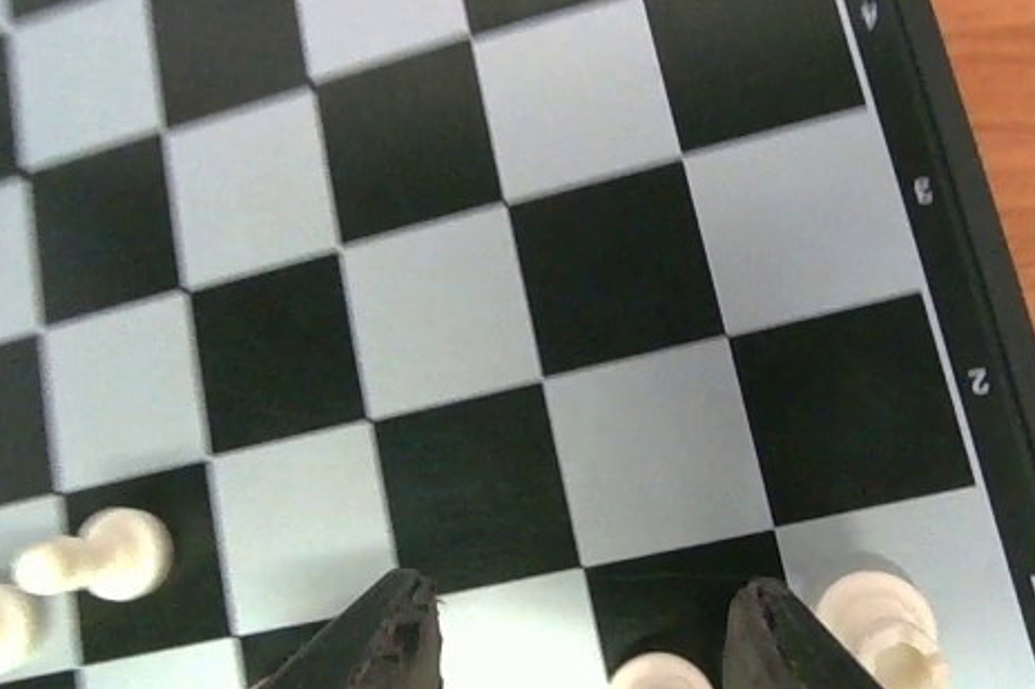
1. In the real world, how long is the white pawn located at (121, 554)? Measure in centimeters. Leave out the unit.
2.4
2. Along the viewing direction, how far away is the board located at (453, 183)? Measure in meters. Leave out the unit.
0.156
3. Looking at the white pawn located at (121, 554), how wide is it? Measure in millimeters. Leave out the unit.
12
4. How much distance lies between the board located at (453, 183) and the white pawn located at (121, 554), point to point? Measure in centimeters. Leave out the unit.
8.6
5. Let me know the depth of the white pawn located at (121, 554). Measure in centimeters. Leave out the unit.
14.9
